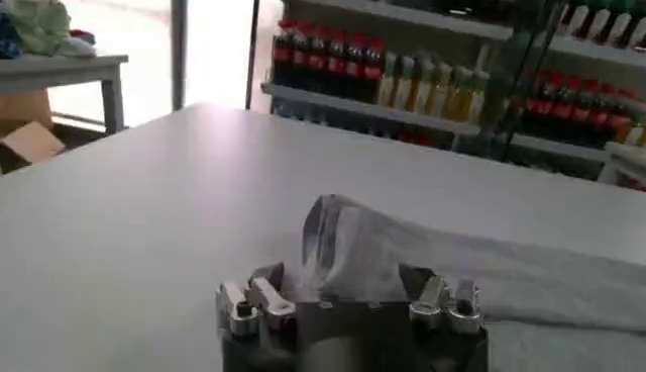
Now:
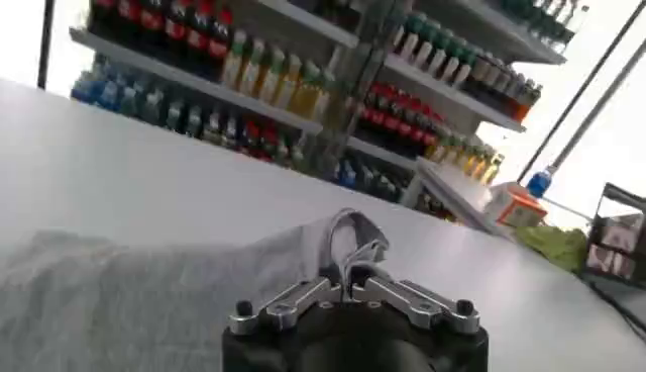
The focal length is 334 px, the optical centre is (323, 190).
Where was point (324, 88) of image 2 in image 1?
[478, 88]
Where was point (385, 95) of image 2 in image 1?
[551, 82]
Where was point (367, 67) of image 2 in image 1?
[529, 55]
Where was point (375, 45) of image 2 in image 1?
[535, 29]
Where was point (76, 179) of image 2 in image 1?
[335, 170]
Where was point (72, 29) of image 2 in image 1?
[261, 84]
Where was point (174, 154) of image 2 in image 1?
[384, 151]
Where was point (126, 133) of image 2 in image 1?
[345, 140]
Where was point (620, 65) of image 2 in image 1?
out of view
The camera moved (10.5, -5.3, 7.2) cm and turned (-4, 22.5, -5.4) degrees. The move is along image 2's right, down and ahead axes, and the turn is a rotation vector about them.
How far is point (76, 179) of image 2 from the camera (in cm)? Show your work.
Match in image 1: (335, 170)
Lens distortion: small
With the camera's turn undone = (335, 170) rotated by (4, -22.5, 5.4) degrees = (201, 139)
Parallax in x = 201 - 76 = 125 px
Pixels from centre = 201 - 323 = -122 px
Depth = (focal length · move right - pixels from centre · move ahead) / parallax = (334 · 10.5 - (-122) · 7.2) / 125 = (3507 - (-878.4)) / 125 = 4385.4 / 125 = 35.1 cm
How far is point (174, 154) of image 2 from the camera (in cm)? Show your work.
Match in image 1: (384, 151)
Lens distortion: small
With the camera's turn undone = (384, 151) rotated by (4, -22.5, 5.4) degrees = (256, 126)
Parallax in x = 256 - 174 = 82 px
Pixels from centre = 256 - 323 = -67 px
Depth = (focal length · move right - pixels from centre · move ahead) / parallax = (334 · 10.5 - (-67) · 7.2) / 82 = (3507 - (-482.4)) / 82 = 3989.4 / 82 = 48.7 cm
